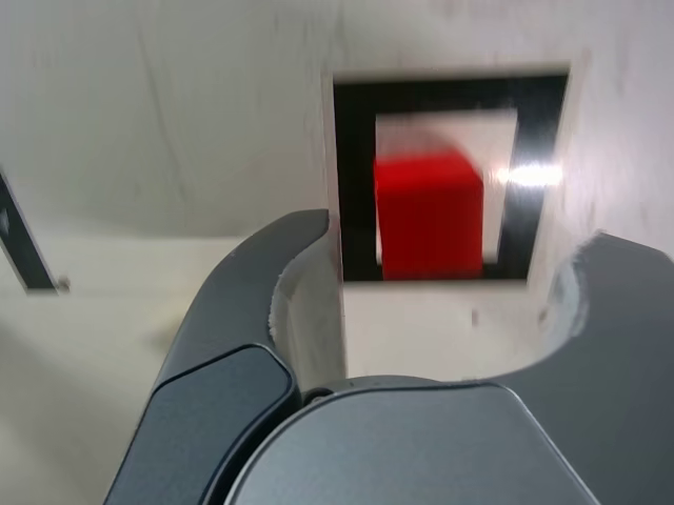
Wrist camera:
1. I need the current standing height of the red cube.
3.7 cm
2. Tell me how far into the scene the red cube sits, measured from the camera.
16.0 cm
